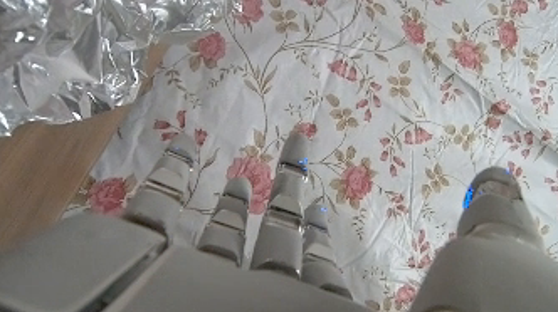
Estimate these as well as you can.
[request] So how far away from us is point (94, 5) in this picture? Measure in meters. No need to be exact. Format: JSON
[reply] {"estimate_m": 0.30}
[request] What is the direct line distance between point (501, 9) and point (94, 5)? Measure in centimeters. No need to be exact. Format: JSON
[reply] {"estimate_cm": 74}
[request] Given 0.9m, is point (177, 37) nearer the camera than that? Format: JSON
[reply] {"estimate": true}
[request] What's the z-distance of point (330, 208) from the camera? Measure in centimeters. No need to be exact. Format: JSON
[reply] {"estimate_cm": 61}
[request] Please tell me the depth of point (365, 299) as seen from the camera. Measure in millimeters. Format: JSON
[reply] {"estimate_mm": 591}
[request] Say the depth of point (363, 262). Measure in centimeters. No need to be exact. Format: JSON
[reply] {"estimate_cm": 60}
